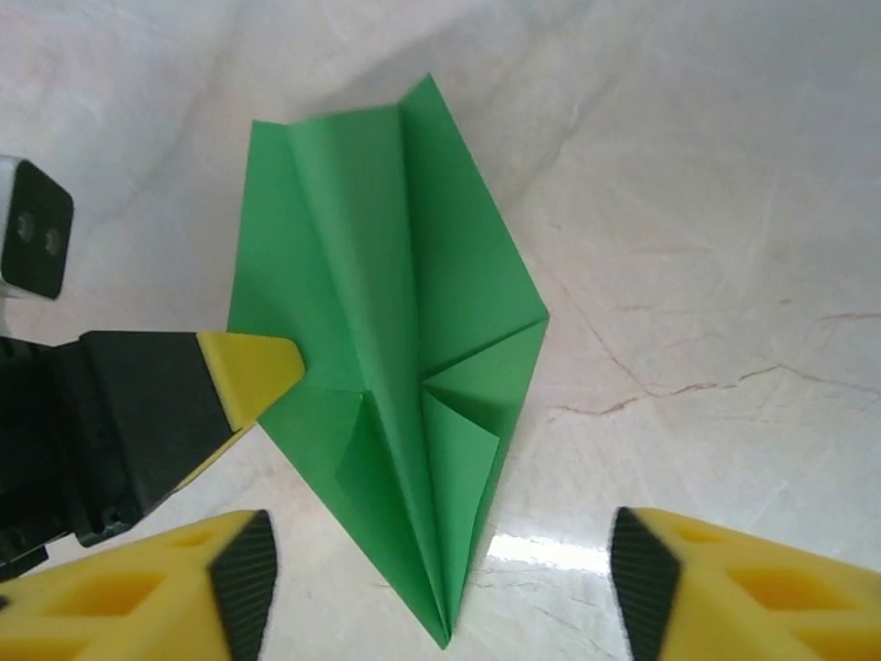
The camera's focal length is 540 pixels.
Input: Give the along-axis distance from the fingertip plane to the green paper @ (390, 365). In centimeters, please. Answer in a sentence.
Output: In the gripper's forward direction, the gap from the tips to the green paper @ (390, 365) measures 8.8 cm.
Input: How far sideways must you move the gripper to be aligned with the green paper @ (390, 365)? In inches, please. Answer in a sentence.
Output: The left/right gap between the gripper fingers and the green paper @ (390, 365) measures 0.6 in left.
